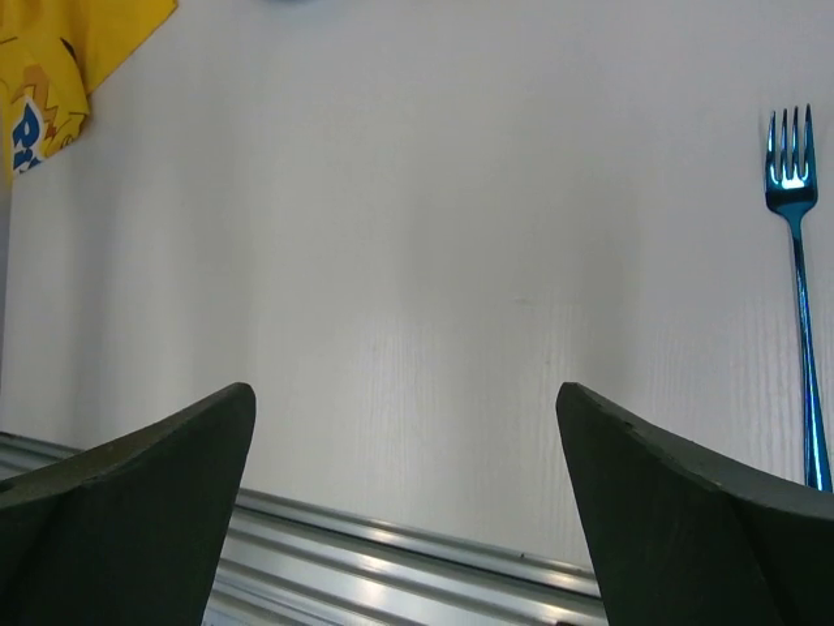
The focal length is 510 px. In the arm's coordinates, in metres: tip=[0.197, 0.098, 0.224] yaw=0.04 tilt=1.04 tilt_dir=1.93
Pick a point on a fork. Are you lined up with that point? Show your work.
Fork: at (789, 181)
Going straight down, the gripper lands at: (561, 372)
Error right in the picture ≈ 0.131 m
Error up in the picture ≈ 0.109 m
Picture right, in the arm's axes = (cos(yaw), sin(yaw)) = (cos(0.04), sin(0.04)) = (0.999, 0.040)
Picture up, in the arm's axes = (-sin(yaw), cos(yaw)) = (-0.040, 0.999)
Move = error right × picture right + error up × picture up = 0.131 × (0.999, 0.040) + 0.109 × (-0.040, 0.999) = (0.127, 0.114) m
New position = tip + move = (0.197, 0.098) + (0.127, 0.114) = (0.324, 0.212) m
Distance to move = √(0.127² + 0.114²) = 0.171 m
Lined up (within 0.02 m)? 0.171 ≥ 0.02, so no
